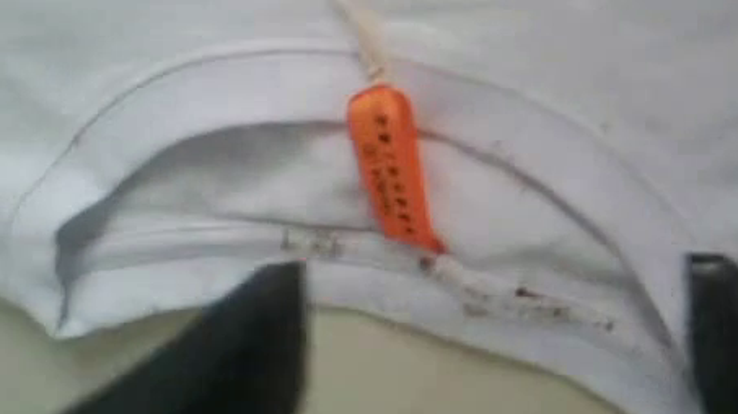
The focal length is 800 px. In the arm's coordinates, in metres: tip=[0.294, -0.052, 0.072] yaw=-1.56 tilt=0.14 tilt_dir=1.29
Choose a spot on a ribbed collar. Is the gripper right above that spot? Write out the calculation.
Ribbed collar: pixel (522, 116)
Spot straight below the gripper: (538, 119)
Gap right in the picture ≈ -0.004 m
Gap up in the picture ≈ 0.001 m
Picture right, in the arm's axes = (cos(yaw), sin(yaw)) = (cos(-1.56), sin(-1.56)) = (0.011, -1.000)
Picture up, in the arm's axes = (-sin(yaw), cos(yaw)) = (1.000, 0.011)
Move = gap right * picture right + gap up * picture up = -0.004 * (0.011, -1.000) + 0.001 * (1.000, 0.011) = (0.001, 0.004) m
New position = tip + move = (0.294, -0.052) + (0.001, 0.004) = (0.295, -0.048) m
Distance to move = sqrt(0.001^2 + 0.004^2) = 0.004 m
Lined up (within 0.02 m)? 0.004 < 0.02, so yes
